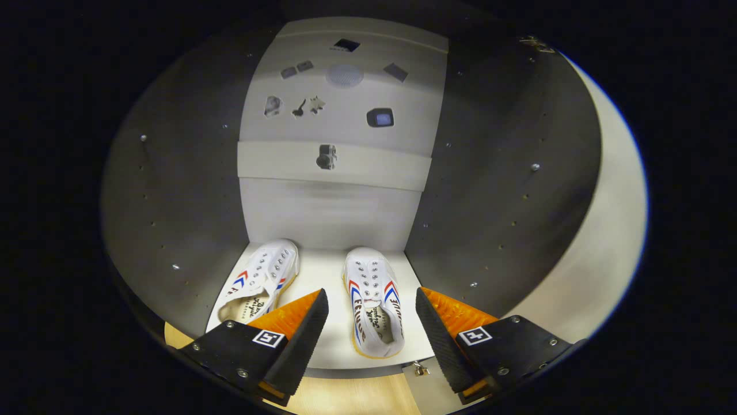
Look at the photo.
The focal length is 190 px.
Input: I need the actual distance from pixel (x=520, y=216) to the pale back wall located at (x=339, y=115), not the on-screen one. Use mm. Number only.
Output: 296
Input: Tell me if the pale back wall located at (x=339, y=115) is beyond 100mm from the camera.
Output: yes
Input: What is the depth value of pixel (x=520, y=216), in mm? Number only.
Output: 141
